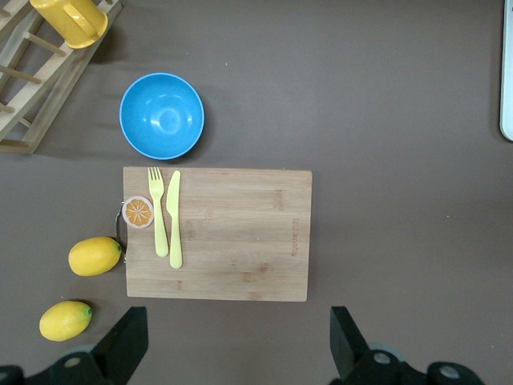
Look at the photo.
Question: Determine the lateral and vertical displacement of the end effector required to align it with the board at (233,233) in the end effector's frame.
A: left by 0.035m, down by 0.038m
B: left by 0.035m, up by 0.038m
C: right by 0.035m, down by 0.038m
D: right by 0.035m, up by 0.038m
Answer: A

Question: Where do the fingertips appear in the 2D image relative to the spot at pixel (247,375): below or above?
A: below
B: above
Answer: B

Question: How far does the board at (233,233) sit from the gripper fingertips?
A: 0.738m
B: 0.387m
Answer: B

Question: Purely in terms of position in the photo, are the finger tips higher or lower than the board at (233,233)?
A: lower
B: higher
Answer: A

